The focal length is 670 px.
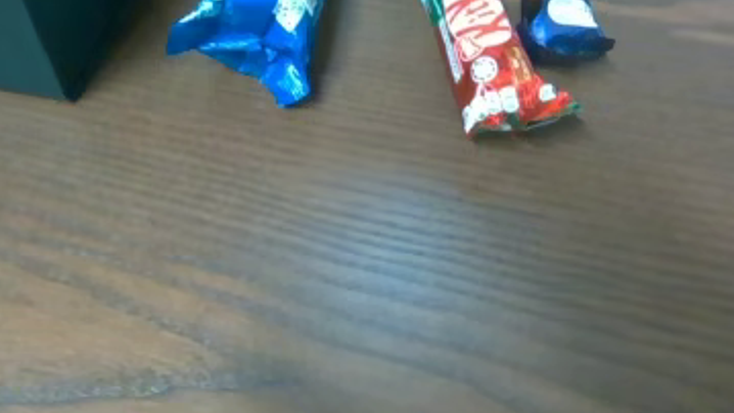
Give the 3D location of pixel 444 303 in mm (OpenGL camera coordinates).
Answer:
(23, -31, -212)

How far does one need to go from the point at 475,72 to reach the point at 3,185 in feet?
0.562

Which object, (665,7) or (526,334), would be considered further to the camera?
(665,7)

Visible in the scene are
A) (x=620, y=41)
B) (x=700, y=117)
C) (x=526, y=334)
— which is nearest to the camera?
(x=526, y=334)

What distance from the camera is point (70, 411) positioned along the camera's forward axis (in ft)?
0.597

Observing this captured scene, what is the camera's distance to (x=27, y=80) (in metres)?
0.238

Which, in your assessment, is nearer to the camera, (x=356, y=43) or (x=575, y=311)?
(x=575, y=311)

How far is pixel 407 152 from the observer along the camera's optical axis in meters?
0.245

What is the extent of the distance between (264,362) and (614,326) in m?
0.107

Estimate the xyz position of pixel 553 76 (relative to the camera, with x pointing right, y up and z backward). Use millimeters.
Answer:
(71, 50, -270)

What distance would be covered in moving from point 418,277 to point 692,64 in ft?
0.487

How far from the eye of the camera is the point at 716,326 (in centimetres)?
21.6

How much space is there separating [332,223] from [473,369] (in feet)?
0.213

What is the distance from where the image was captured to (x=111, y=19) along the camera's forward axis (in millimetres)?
268

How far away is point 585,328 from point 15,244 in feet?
0.612

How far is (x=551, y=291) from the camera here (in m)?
0.218

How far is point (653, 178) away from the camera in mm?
246

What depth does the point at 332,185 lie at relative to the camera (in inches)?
9.21

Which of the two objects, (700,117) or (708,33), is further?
(708,33)

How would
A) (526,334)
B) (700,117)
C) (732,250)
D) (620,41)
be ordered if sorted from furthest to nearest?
1. (620,41)
2. (700,117)
3. (732,250)
4. (526,334)

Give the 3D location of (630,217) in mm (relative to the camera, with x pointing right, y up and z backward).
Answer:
(87, -4, -236)

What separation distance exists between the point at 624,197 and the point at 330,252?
10.3 cm

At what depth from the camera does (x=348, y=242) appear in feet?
0.727
